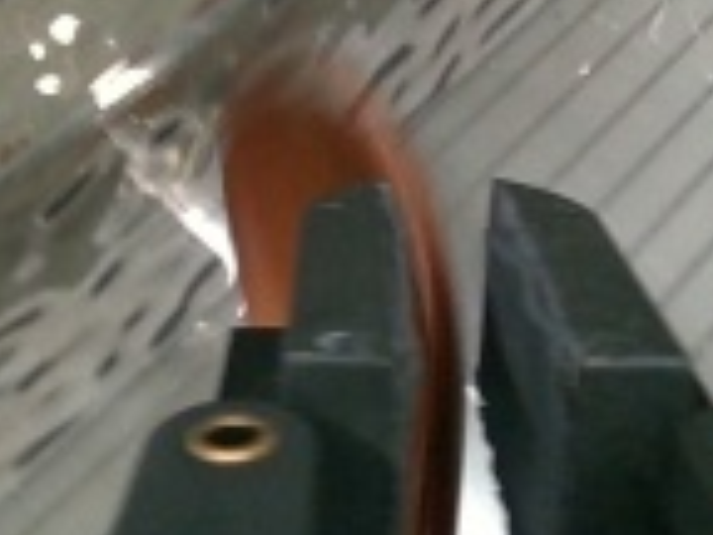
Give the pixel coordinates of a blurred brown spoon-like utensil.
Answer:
[319,131]

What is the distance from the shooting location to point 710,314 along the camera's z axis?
20.0cm

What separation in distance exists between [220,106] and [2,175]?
0.036 metres

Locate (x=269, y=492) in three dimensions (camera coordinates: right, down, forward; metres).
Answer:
(-0.005, 0.013, 0.064)

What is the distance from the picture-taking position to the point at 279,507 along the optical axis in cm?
6.3

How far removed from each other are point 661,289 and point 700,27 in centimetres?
6.3

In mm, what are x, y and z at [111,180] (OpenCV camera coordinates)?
(-33, -12, 142)

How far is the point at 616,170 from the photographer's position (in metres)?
0.211

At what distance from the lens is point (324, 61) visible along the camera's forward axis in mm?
166

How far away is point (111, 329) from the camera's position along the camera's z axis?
17.3 centimetres

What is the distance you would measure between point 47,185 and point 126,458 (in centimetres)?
6.8

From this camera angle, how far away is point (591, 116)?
217 mm

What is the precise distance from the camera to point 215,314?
0.644 ft

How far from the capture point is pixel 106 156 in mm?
137
